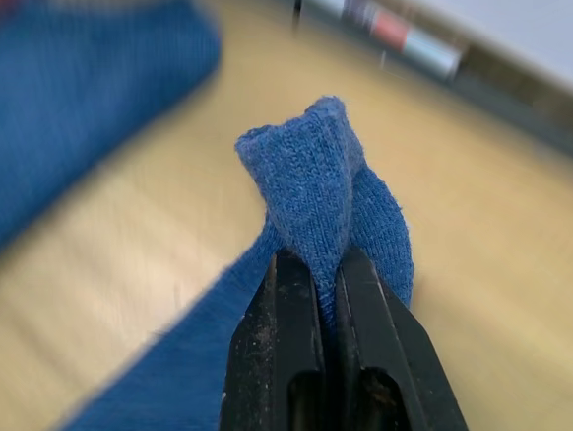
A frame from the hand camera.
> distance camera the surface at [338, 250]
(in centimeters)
8.1 centimeters, roughly.
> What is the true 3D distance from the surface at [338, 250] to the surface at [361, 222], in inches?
The distance is about 0.9 inches.
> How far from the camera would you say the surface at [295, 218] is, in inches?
Close to 3.2 inches.
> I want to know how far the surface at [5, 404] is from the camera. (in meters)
The surface at [5, 404] sits about 0.120 meters away.
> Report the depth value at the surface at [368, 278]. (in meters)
The surface at [368, 278] sits about 0.075 meters away.
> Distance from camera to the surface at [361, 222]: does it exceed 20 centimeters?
no
